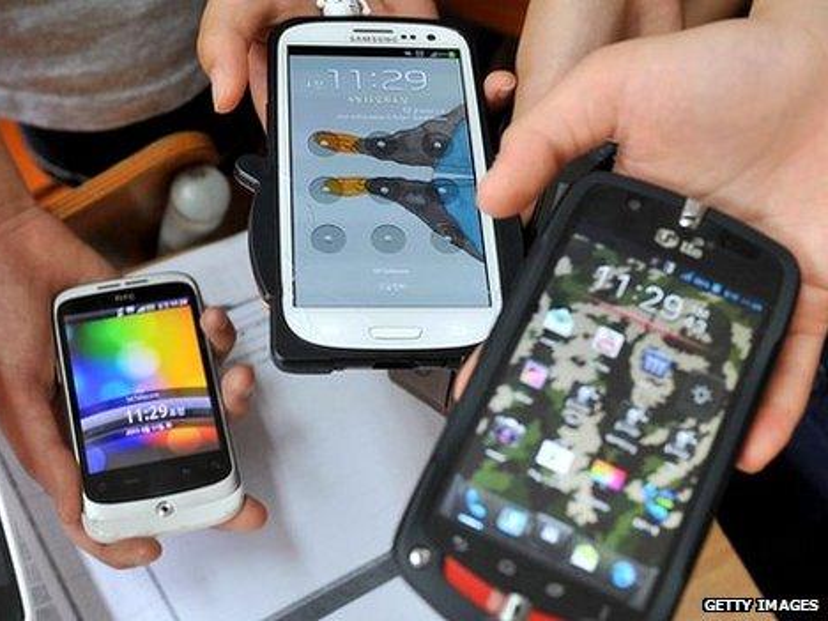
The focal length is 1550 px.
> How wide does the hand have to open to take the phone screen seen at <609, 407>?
~5.0 cm
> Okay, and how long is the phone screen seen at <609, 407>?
~8.3 cm
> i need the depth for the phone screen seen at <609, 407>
~35.7 cm
